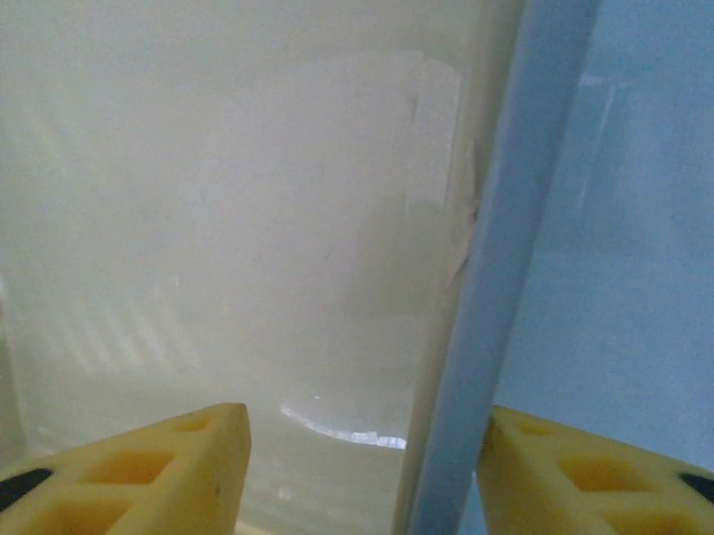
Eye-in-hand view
The real-world distance between the point at x=167, y=236 and the point at x=121, y=363 is approximately 65 mm.
The range from the camera to the point at x=536, y=465 is 66 mm.
The z-distance from the camera to the point at x=360, y=421 is 152 mm.
